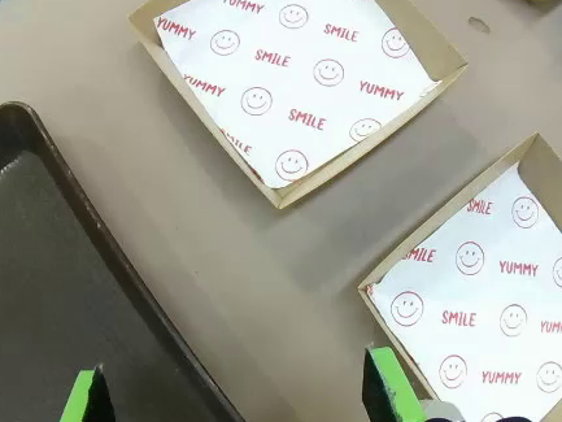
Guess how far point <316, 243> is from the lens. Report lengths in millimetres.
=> I'd estimate 253 mm.
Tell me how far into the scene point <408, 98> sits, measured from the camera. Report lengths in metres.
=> The depth is 0.268 m.
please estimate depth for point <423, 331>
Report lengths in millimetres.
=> Roughly 242 mm from the viewpoint.
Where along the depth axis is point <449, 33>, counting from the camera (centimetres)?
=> It's 27.6 cm away.
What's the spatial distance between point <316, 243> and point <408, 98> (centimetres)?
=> approx 10.3 cm
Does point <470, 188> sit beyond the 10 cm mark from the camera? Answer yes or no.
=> yes
